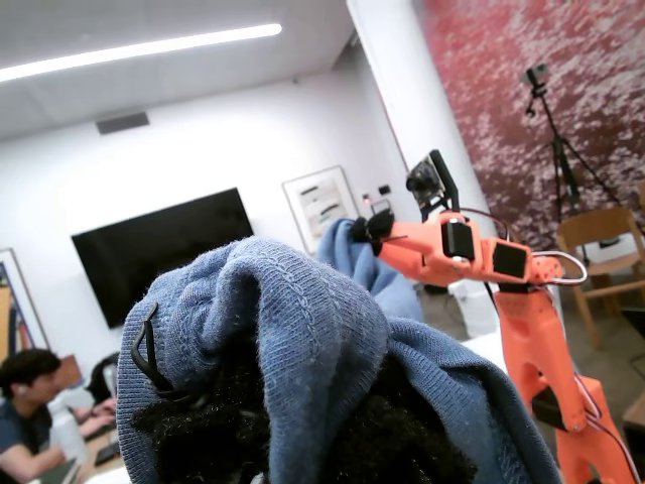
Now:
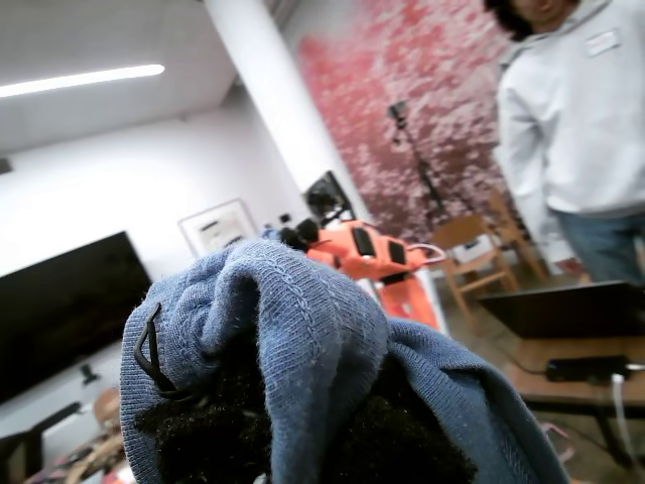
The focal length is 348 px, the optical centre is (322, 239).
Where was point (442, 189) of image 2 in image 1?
[580, 172]
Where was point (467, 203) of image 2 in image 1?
[609, 192]
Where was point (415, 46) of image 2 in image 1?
out of view
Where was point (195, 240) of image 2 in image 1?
[295, 203]
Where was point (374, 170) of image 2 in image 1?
[494, 145]
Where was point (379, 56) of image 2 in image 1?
[519, 12]
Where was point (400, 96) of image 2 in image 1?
[540, 59]
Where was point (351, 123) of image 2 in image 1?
[474, 89]
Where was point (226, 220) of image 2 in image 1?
[325, 186]
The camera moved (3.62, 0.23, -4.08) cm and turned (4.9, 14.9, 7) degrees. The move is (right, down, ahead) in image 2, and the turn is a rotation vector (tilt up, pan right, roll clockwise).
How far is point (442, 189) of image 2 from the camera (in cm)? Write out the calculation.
Same point in image 1: (580, 172)
Lens distortion: small
With the camera's turn undone = (580, 172) rotated by (-4.9, -14.9, -7) degrees = (451, 188)
Parallax in x = 451 - 442 = 9 px, too small to triangulate
Depth by eye ≈ 225.9 cm
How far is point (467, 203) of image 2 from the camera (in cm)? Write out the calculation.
Same point in image 1: (609, 192)
Lens distortion: small
With the camera's turn undone = (609, 192) rotated by (-4.9, -14.9, -7) degrees = (475, 203)
Parallax in x = 475 - 467 = 8 px, too small to triangulate
Depth by eye ≈ 219.2 cm
